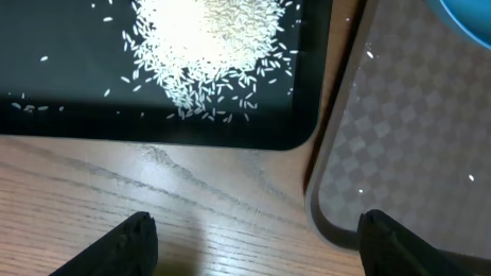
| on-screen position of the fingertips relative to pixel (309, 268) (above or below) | above |
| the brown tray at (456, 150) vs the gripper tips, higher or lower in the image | higher |
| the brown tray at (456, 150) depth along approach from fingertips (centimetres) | 18.2 |
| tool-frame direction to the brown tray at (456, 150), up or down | down |
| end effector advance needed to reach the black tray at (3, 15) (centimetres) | 17.2 |
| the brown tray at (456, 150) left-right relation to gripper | right |
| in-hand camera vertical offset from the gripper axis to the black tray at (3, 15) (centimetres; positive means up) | 2.5 |
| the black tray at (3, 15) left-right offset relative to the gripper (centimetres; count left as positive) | 17.5 |
